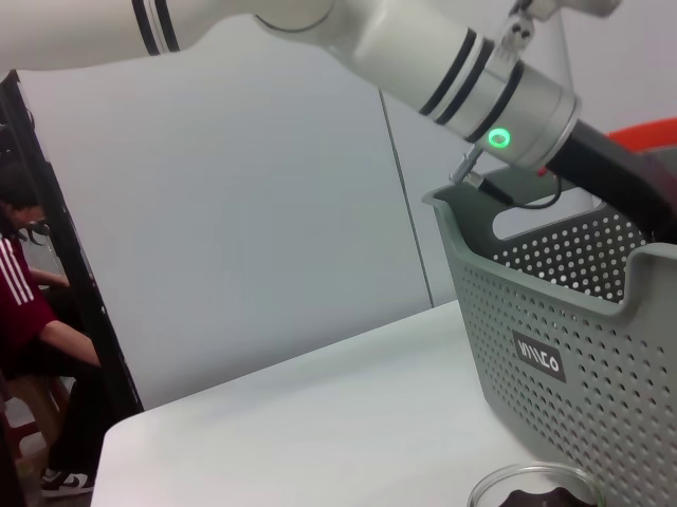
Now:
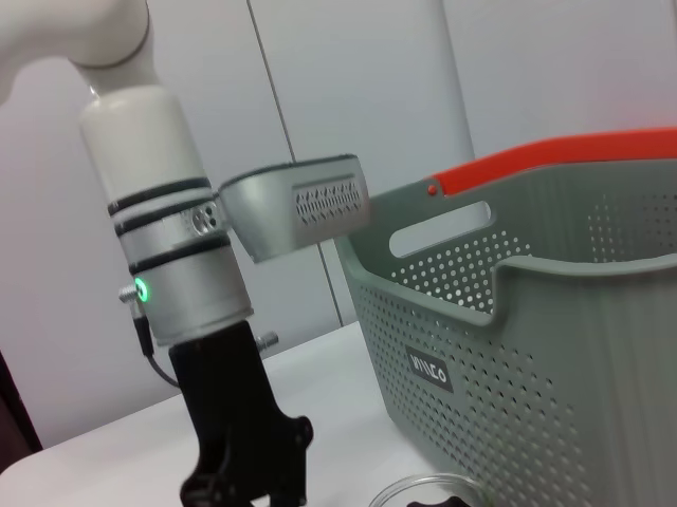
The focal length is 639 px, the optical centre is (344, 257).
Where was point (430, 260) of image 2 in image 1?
[534, 243]
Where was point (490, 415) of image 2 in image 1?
[607, 408]
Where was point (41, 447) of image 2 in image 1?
[144, 408]
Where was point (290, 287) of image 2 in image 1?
[383, 266]
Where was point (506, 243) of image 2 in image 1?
[618, 228]
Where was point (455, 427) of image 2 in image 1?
[564, 417]
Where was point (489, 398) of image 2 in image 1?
[608, 391]
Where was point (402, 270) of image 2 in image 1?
[505, 253]
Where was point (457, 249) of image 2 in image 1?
[564, 233]
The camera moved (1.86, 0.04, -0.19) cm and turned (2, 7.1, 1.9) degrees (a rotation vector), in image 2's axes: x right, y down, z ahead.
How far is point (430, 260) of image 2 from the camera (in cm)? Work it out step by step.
Match in image 1: (534, 243)
Lens distortion: small
Without the rotation = (534, 243) rotated by (-2, -7.1, -1.9) degrees = (450, 261)
Shift in x = 450 - 430 = 20 px
Pixels from centre = 450 - 344 = 106 px
Depth = (focal length * move right - pixels from centre * move ahead) / shift = (639 * 1.86 - 106 * (-0.19)) / 20 = (1188.54 - (-20.14)) / 20 = 1208.68 / 20 = 60.4 cm
